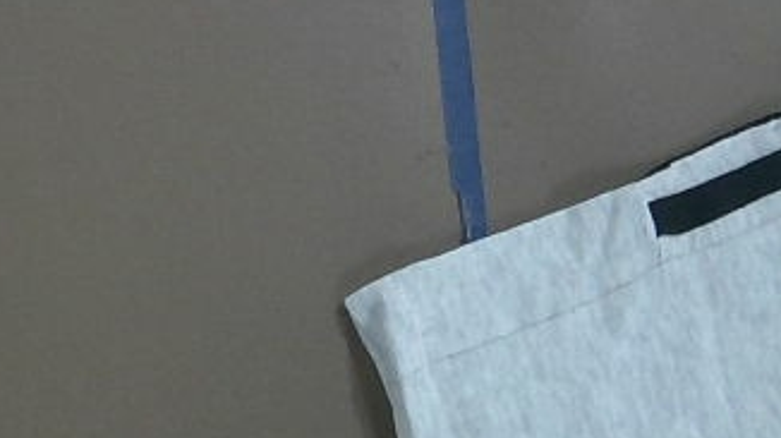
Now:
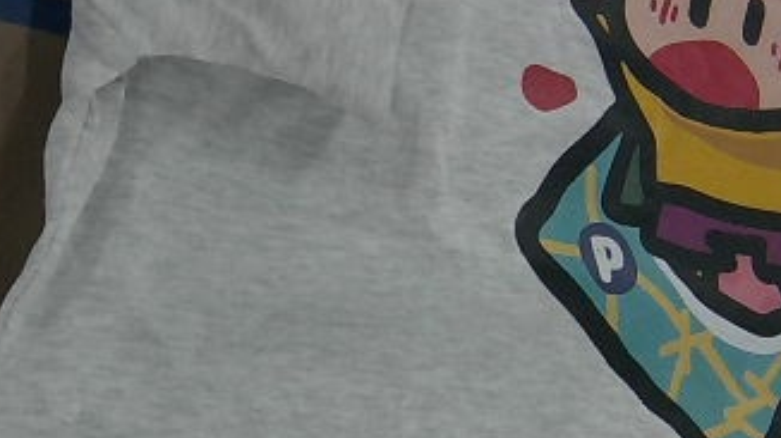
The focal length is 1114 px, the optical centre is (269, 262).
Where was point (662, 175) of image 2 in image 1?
out of view
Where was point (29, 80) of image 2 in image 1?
out of view
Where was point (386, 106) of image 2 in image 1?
out of view
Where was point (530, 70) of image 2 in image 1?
out of view
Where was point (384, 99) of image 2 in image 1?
out of view
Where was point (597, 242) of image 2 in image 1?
out of view
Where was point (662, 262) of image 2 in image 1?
out of view
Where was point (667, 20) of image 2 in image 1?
out of view
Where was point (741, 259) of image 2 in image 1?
out of view
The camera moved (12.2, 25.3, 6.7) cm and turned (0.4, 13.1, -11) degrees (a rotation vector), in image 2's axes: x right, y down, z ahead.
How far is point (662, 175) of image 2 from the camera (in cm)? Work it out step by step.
In image 1: out of view, so can't triangulate
Depth ≈ 38.3 cm
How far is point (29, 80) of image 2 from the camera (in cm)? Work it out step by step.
In image 1: out of view, so can't triangulate
Depth ≈ 27.7 cm
